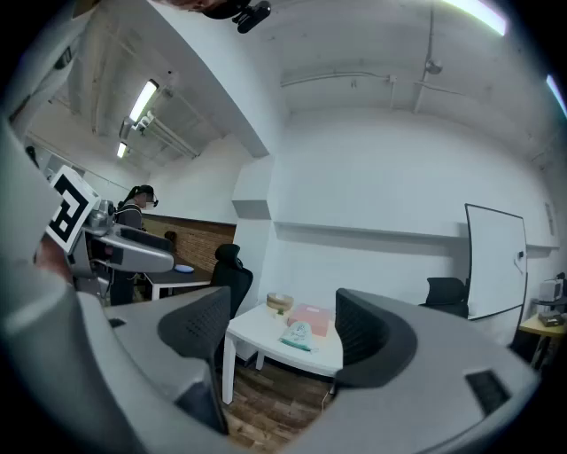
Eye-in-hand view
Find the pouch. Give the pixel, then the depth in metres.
(298, 334), 0.58 m

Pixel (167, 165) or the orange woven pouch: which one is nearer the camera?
orange woven pouch not visible

